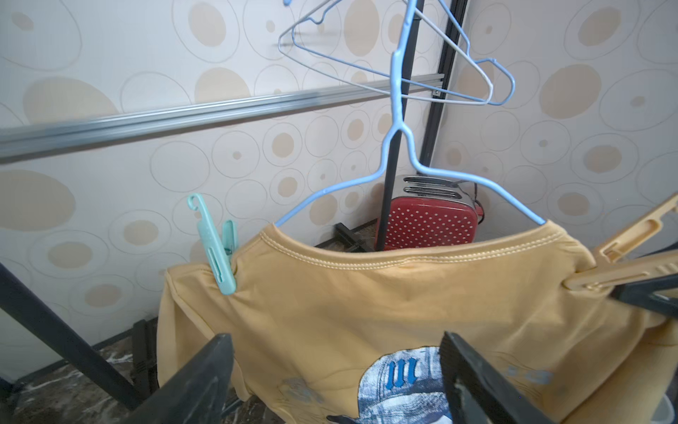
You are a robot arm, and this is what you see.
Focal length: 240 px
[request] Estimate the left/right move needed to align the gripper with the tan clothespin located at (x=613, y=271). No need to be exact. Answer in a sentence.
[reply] The horizontal offset in the image from the tool tip to the tan clothespin located at (x=613, y=271) is 17cm to the right.
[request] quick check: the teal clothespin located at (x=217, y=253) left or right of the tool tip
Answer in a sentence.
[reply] Relative to my fingers, the teal clothespin located at (x=217, y=253) is on my left.
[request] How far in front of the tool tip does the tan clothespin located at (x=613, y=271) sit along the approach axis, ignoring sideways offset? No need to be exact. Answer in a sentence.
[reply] For the fingertips to be even with the tan clothespin located at (x=613, y=271), the arm must advance 5cm.
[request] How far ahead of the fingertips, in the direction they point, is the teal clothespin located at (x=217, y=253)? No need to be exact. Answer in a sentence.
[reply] To be level with the teal clothespin located at (x=217, y=253), the gripper must still advance 8cm.
